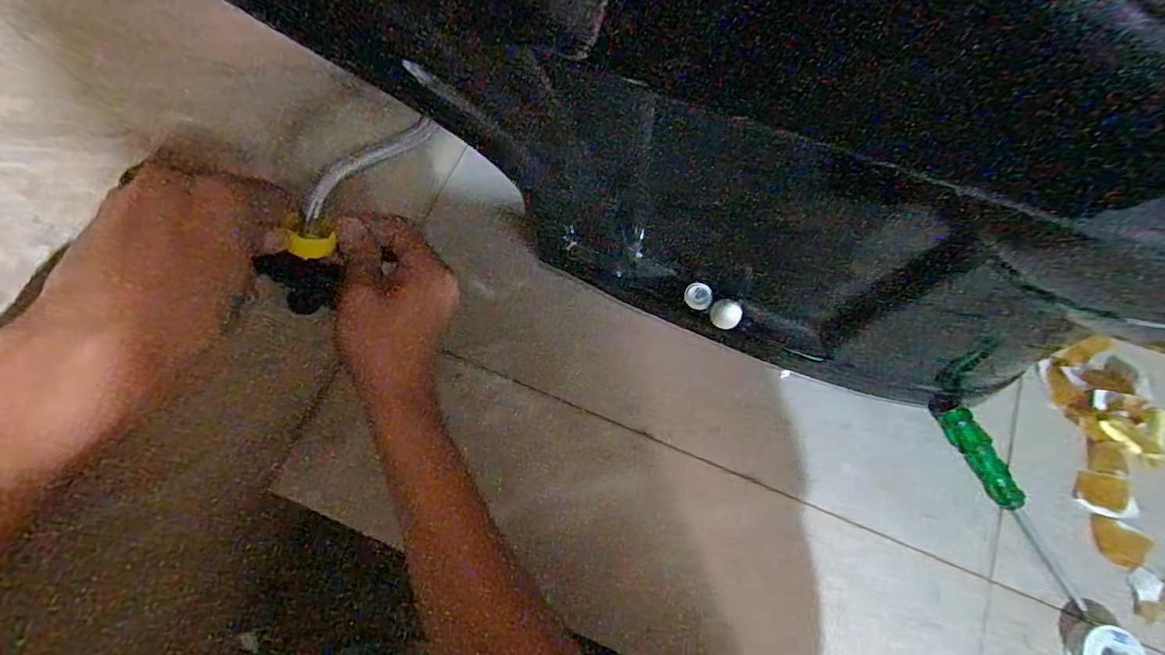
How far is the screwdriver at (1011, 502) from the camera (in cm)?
45.0
